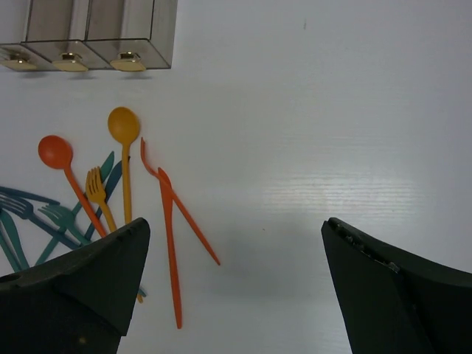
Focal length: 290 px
With x increasing rightward in the image, would sorting the list [the red-orange utensil at pixel [54, 150], the yellow handle at pixel [127, 188]] by ascending x leave it unchanged?
Answer: Yes
To make the red-orange utensil at pixel [54, 150]'s bounding box enclose the yellow handle at pixel [127, 188] as well, do you extend it on the right or left side?
Answer: Right
